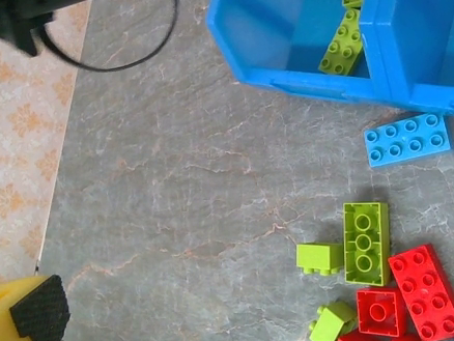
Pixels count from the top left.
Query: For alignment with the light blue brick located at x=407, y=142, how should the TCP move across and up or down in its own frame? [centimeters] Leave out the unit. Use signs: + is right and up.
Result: 11.5, -6.7
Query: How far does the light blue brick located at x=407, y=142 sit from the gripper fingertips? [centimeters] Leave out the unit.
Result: 25.5
